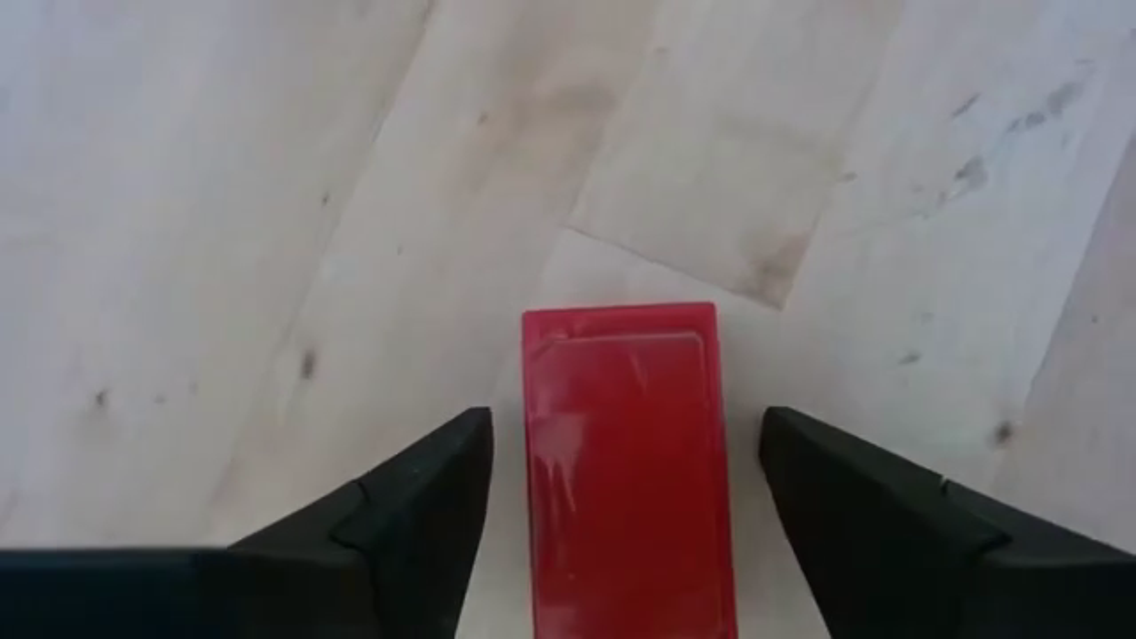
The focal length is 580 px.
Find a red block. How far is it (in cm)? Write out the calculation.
Pixel: (629, 497)
Edges: (529, 479), (724, 470)
Size in the image = √((724 − 529)² + (479 − 470)²) = 195 px
Physical size ≈ 3.0 cm
Depth = focal length × physical size ÷ size in the image = 580 × 3.0 ÷ 195 = 8.9 cm
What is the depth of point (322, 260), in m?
0.119
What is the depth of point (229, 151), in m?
0.124
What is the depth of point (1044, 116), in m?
0.102
